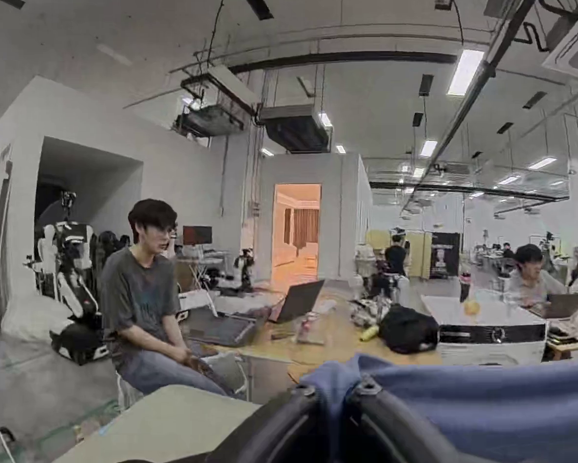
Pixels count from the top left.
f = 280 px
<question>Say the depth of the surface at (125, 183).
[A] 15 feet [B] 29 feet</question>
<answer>A</answer>
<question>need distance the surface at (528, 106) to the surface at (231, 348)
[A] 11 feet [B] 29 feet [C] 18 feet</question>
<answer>B</answer>
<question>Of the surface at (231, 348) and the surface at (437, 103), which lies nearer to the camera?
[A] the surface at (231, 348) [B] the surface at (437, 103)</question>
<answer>A</answer>
